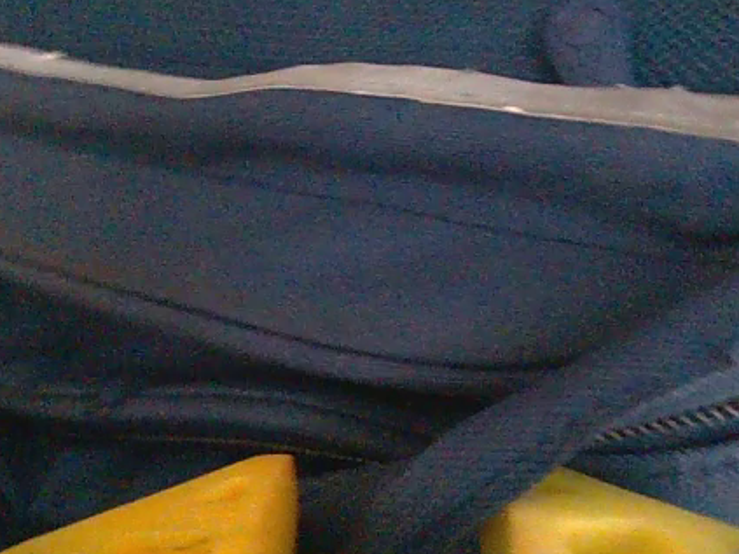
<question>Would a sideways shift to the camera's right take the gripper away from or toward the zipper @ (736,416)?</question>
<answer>toward</answer>
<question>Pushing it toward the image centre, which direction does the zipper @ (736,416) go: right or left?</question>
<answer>left</answer>
